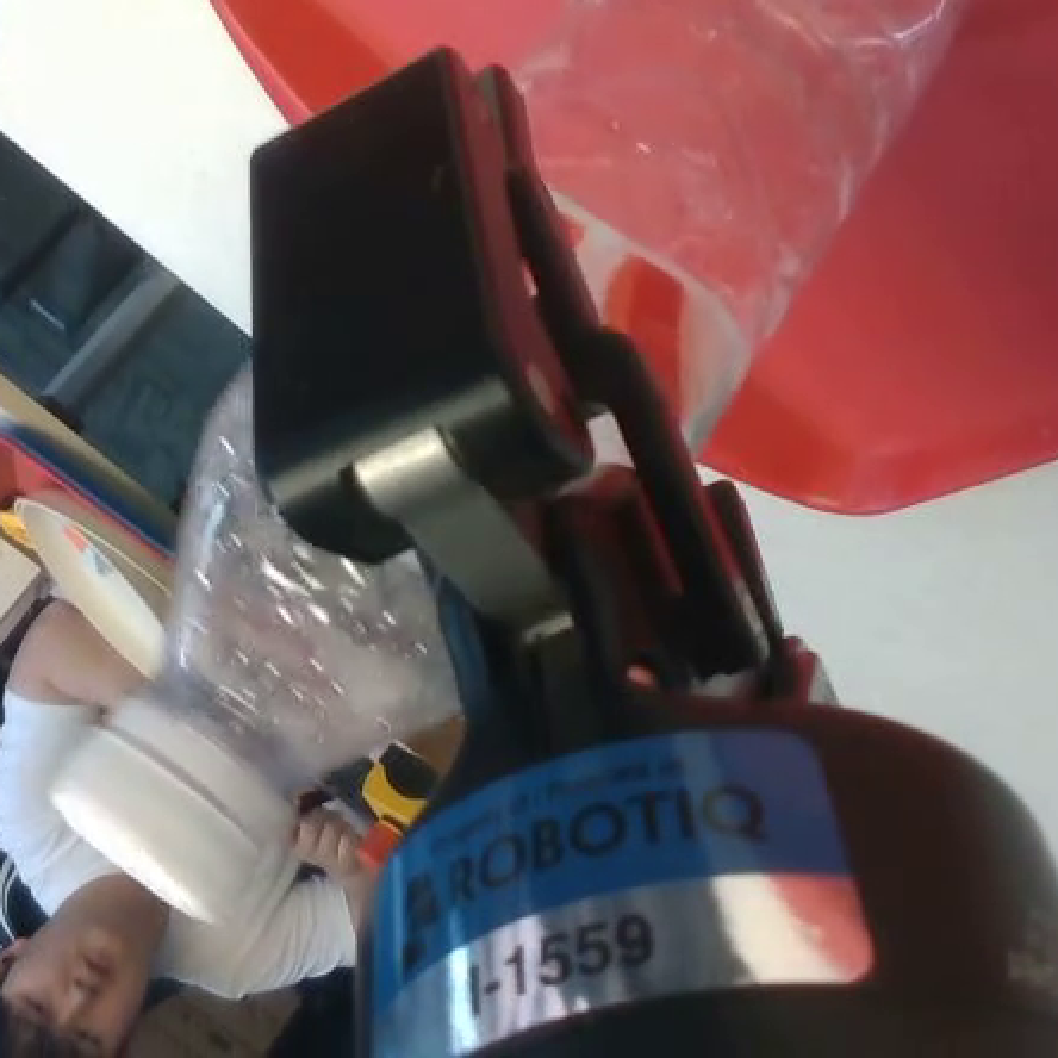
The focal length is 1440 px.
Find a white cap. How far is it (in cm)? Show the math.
Pixel: (151, 789)
Opposite edges: (83, 743), (266, 876)
Size in the image = √((266 - 83)² + (876 - 743)²) = 226 px
True size ≈ 3.4 cm
Depth = focal length · true size / size in the image = 1440 · 3.4 / 226 = 21.7 cm
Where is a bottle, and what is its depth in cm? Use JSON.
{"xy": [718, 94], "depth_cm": 23.8}
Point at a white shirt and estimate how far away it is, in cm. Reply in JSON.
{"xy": [299, 937], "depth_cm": 189.3}
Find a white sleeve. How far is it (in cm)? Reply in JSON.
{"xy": [55, 861], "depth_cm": 184.8}
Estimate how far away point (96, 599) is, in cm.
137.7
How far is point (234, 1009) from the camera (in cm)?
339.7
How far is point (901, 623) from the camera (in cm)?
50.3
